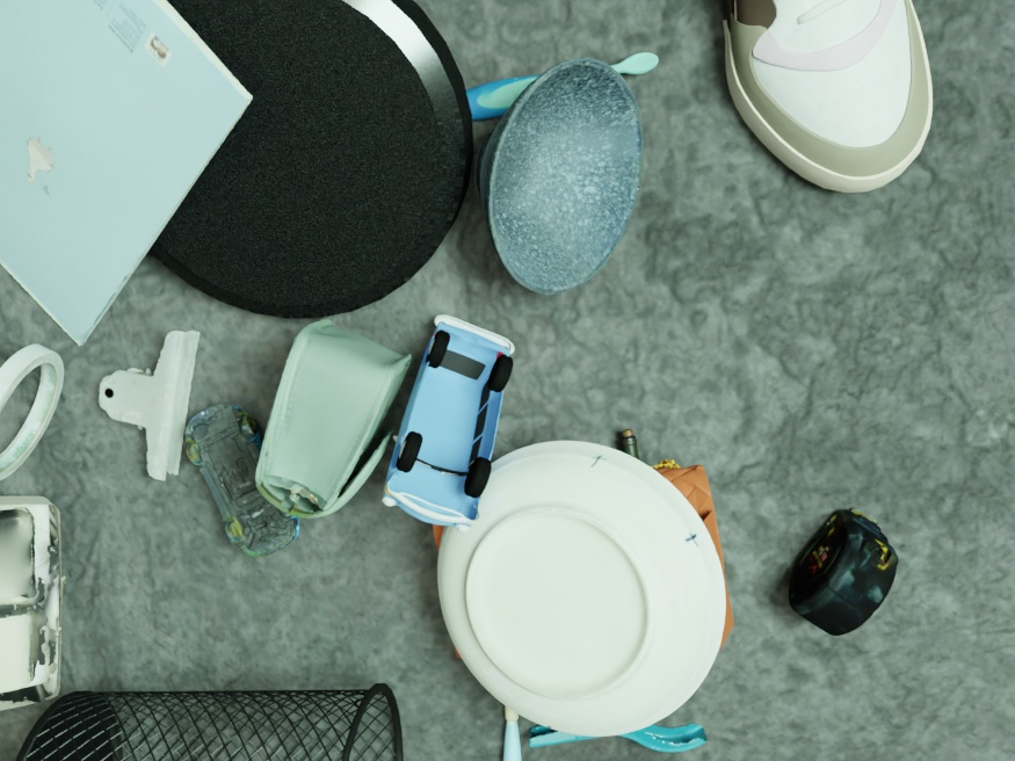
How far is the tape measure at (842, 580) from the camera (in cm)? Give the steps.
Endpoints: (875, 523), (810, 621)
Actual size ≈ 7.5 cm
Size in the image = √((875 − 810)² + (621 − 523)²) = 118 px
Focal length ≈ 1060 px
Depth = focal length × actual size / size in the image = 1060 × 7.5 / 118 = 67.4 cm
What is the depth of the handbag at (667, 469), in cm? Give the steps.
Endpoints: (432, 527), (732, 629)
Actual size ≈ 20.0 cm
Size in the image = √((732 − 432)² + (629 − 527)²) = 317 px
Depth = focal length × actual size / size in the image = 1060 × 20.0 / 317 = 66.9 cm
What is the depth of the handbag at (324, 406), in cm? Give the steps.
Endpoints: (355, 332), (299, 518)
Actual size ≈ 11.9 cm
Size in the image = √((355 − 299)² + (518 − 332)²) = 194 px
Depth = focal length × actual size / size in the image = 1060 × 11.9 / 194 = 65.0 cm
